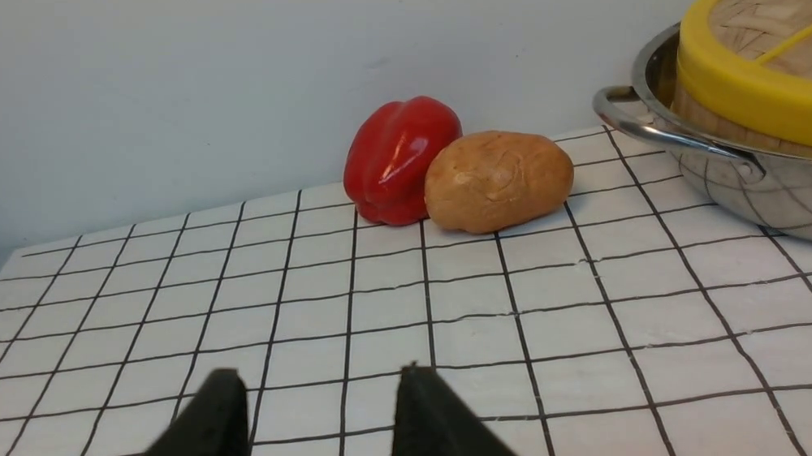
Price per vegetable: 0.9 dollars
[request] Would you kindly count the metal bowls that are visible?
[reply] There is one metal bowl in view.
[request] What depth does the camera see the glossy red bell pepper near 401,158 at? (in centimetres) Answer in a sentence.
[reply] The camera is 48.1 cm from the glossy red bell pepper near 401,158.
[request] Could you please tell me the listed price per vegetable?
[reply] The listed price is 0.9 dollars per vegetable.
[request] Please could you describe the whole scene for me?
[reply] A red bell pepper and a brown potato sit side by side near the back of a white surface marked with a dark grid. On the right, a metal bowl with a handle holds a round tan object with a yellow rim, and two dark, blurry gripper tips appear at the bottom. A plain, pale wall is behind everything.
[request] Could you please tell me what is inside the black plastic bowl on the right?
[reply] The bowl on the right is actually shiny silver metal, and it holds a round tan object with a yellow rim.
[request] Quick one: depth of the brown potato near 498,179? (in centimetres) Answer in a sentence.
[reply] The brown potato near 498,179 sits about 44.2 cm away.
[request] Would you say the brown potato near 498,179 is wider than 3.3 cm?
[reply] Yes.
